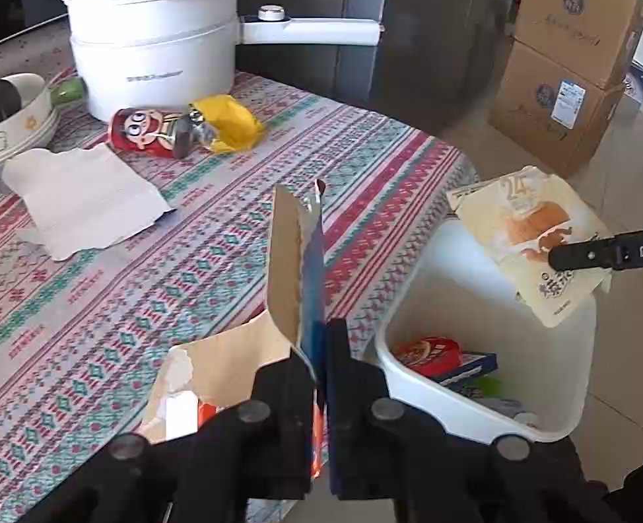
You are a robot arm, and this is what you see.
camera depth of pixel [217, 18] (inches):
15
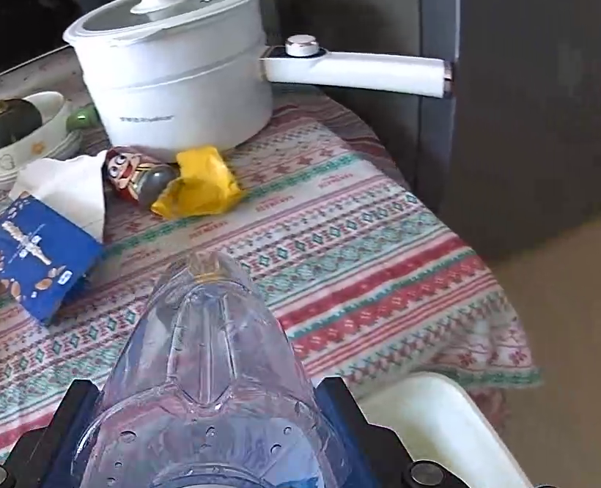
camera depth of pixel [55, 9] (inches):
20
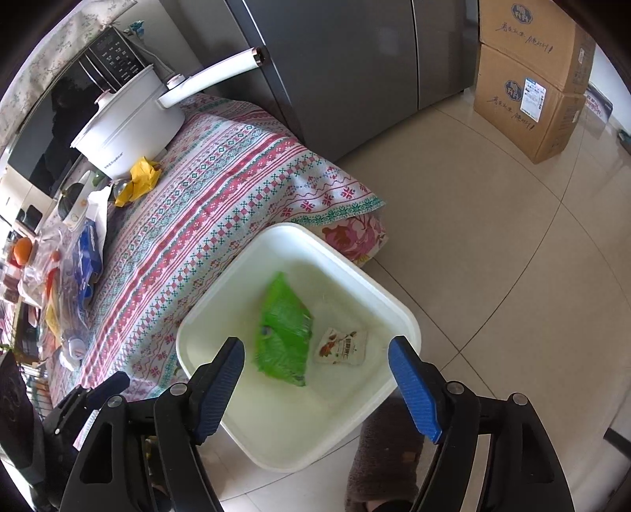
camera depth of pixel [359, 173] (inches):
23
